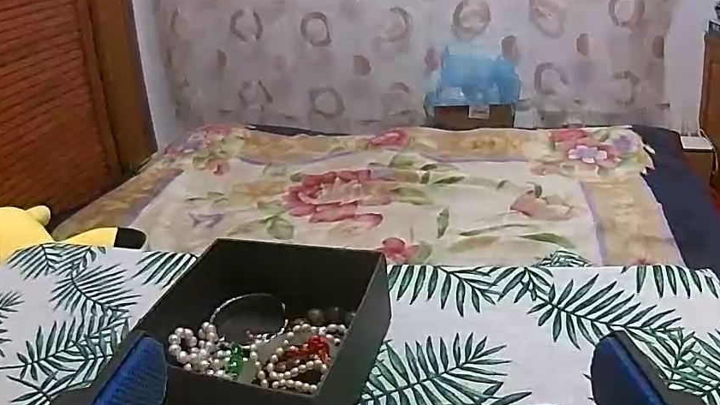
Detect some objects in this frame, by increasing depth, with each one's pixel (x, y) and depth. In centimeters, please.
1. floral bedspread: [417, 194], 120.2 cm
2. blue plastic bag: [462, 78], 207.3 cm

